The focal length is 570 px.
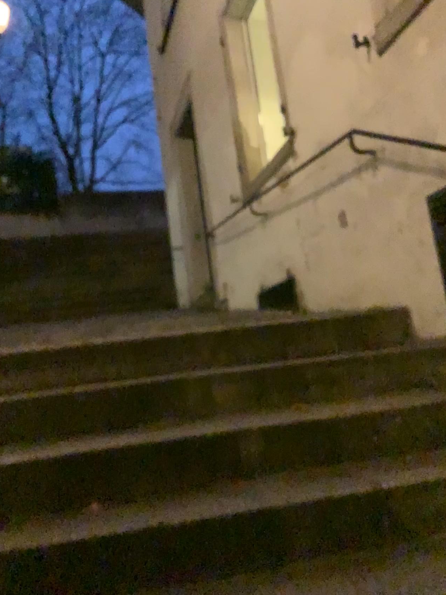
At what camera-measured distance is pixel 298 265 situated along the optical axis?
368 cm

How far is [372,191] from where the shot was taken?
108 inches

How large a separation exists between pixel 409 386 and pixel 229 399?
689mm

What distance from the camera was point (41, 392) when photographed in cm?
212

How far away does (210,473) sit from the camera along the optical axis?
5.70ft

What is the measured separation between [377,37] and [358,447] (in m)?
1.84

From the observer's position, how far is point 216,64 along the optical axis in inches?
197

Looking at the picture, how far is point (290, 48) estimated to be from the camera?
348cm

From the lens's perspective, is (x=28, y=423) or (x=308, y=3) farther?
(x=308, y=3)

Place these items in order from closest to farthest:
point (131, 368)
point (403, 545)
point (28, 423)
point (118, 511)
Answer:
point (403, 545), point (118, 511), point (28, 423), point (131, 368)

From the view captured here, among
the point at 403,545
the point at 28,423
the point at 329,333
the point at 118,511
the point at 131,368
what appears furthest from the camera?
the point at 329,333

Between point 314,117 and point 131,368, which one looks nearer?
point 131,368

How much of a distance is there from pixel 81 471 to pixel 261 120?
151 inches

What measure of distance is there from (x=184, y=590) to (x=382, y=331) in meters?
1.53

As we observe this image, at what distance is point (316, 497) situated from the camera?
1539 millimetres

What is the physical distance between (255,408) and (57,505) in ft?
2.36

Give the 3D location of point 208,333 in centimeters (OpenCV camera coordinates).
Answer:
(-6, 16, 250)

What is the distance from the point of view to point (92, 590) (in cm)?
136

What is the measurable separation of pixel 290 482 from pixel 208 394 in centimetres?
50

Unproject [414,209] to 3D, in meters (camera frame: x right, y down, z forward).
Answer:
(0.81, -0.37, 2.41)

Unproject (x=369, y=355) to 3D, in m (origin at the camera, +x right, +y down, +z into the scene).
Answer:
(0.59, 0.23, 2.30)

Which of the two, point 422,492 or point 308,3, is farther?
point 308,3

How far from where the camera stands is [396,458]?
178 cm
